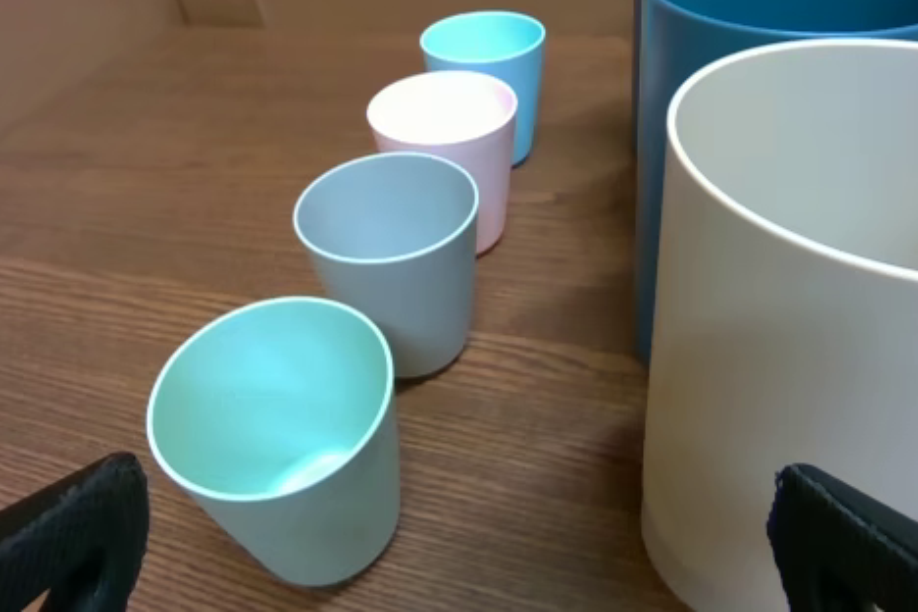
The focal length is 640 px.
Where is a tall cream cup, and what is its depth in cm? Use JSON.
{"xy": [856, 301], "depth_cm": 9.8}
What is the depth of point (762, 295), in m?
0.111
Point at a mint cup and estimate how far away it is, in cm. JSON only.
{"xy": [277, 436], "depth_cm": 24.8}
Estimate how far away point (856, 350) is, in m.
0.104
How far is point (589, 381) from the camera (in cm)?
28.9
